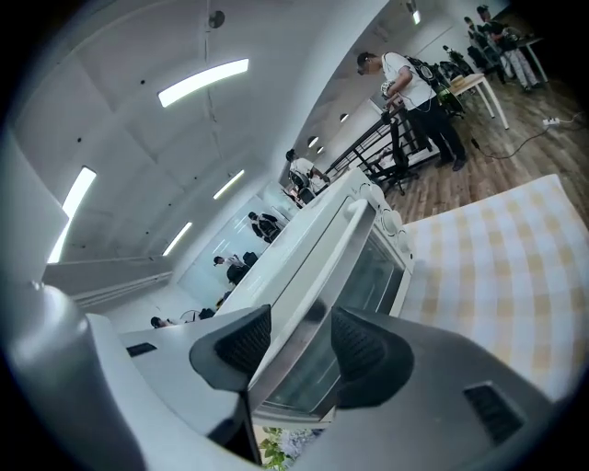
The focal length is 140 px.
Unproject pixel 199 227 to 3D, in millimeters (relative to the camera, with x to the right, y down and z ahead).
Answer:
(-3285, -299, 4028)

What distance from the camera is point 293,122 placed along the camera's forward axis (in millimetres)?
2824

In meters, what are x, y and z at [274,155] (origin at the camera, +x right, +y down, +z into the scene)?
(-0.781, -2.615, 4.105)

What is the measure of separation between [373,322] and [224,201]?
5136mm

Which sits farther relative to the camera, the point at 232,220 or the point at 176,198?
the point at 232,220

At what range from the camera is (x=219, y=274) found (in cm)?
412.3

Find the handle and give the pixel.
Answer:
[322, 275]

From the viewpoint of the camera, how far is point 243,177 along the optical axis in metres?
4.575

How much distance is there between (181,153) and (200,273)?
11.685 feet

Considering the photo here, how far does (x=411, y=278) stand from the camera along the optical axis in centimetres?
25.9

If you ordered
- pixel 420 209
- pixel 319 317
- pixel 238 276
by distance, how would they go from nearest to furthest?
1. pixel 319 317
2. pixel 420 209
3. pixel 238 276

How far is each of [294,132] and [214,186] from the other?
2985 millimetres

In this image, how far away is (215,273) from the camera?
13.418 ft

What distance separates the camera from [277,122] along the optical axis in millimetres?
2961

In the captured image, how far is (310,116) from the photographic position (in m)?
2.621

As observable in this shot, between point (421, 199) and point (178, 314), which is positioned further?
point (178, 314)

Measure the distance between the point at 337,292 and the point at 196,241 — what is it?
16.890ft

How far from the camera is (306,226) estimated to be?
0.164 m
